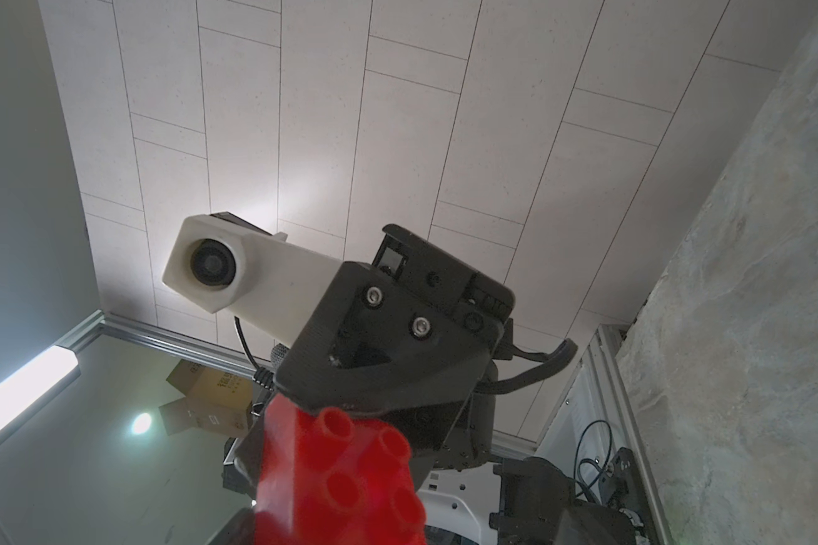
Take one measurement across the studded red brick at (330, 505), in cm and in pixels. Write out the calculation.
Actual size ≈ 4.0 cm
Endpoints: (256, 497), (425, 516)
Size in pixels = √((425 - 256)² + (516 - 497)²) = 170 px
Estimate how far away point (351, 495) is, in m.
0.093
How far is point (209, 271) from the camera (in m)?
0.202
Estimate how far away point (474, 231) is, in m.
0.635
